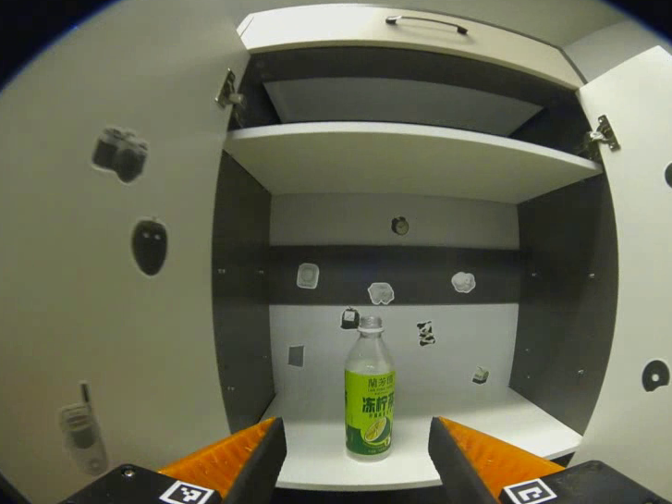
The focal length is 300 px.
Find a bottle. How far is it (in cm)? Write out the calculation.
Location: (370, 388)
Opposite edges: (345, 387), (395, 387)
Size in the image = 395 - 345 = 50 px
Real size: about 5.7 cm
Distance from the camera = focal length * real size / size in the image = 300 * 5.7 / 50 = 34.2 cm
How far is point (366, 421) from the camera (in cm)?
32.0
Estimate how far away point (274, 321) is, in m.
0.517
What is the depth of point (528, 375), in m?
0.477
